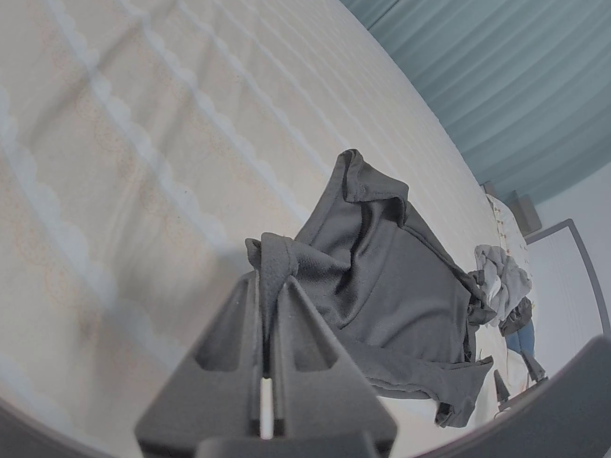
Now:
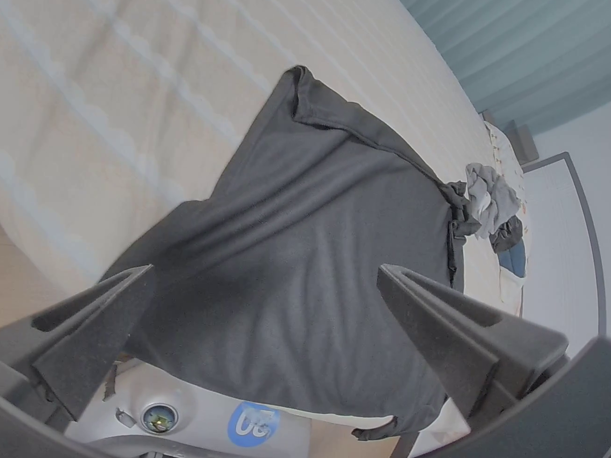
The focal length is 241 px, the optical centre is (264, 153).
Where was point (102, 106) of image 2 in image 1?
[55, 188]
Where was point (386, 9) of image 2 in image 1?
[393, 83]
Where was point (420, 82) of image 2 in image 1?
[429, 161]
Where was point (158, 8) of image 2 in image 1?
[150, 67]
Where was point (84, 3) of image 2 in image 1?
[64, 48]
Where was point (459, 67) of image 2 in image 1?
[461, 140]
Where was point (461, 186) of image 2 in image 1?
[480, 275]
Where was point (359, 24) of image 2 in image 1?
[370, 100]
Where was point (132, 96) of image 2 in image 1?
[95, 180]
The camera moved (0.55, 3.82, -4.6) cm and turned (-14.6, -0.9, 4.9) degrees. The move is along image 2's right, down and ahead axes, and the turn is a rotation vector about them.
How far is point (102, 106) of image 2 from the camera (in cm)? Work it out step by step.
Match in image 1: (55, 188)
Lens distortion: too large to triangulate
Depth by eye: about 16.5 cm
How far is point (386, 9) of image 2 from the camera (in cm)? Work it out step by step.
Match in image 1: (393, 83)
Lens distortion: too large to triangulate
Depth by eye: about 70.0 cm
